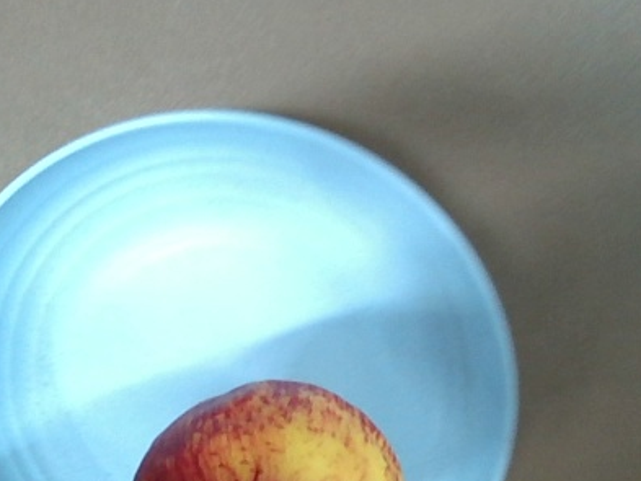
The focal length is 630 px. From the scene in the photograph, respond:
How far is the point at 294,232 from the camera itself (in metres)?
0.21

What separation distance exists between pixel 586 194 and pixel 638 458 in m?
0.10

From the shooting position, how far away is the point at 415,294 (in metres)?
0.21

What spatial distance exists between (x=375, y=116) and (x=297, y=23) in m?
0.04

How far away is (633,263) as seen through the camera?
225mm

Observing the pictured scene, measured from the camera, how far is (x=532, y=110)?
0.22 meters

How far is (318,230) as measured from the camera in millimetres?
213

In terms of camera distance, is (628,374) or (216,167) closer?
(216,167)

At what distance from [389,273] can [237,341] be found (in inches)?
2.31

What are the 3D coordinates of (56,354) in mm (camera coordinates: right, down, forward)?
(-95, 41, 222)

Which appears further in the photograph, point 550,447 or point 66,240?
point 550,447

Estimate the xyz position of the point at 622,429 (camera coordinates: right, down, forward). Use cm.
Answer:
(11.3, 7.1, 23.4)

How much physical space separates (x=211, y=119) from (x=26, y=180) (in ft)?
0.20

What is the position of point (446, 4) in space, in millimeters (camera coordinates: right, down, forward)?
(40, -76, 213)

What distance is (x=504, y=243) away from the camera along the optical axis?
8.82 inches

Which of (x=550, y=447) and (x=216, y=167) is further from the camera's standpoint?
(x=550, y=447)

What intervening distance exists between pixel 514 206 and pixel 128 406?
0.16 metres

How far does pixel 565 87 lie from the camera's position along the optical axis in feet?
0.71

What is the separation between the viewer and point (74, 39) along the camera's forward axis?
0.21m

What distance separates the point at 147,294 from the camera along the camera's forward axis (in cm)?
22.0

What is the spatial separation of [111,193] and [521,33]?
0.470 feet
